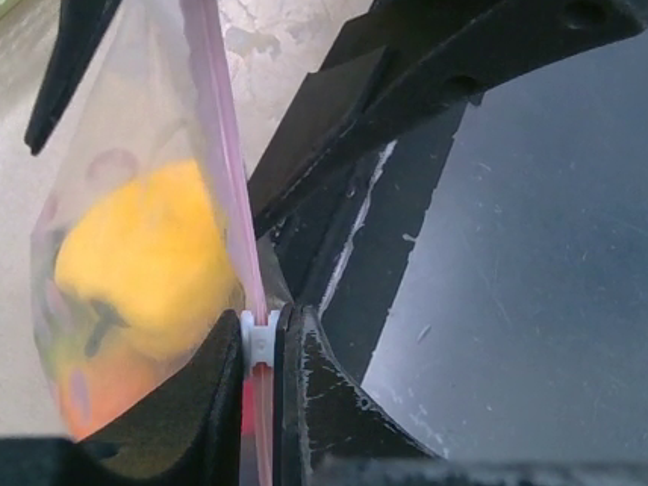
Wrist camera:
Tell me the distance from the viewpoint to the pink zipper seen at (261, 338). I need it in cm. Approx. 12.7 cm
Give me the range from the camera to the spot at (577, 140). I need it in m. Approx. 0.599 m
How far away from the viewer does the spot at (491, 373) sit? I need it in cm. Approx. 50.9 cm
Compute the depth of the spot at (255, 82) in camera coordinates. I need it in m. Approx. 0.522 m
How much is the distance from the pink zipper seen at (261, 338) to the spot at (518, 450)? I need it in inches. Approx. 16.8 in
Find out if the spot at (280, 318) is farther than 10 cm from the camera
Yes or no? Yes
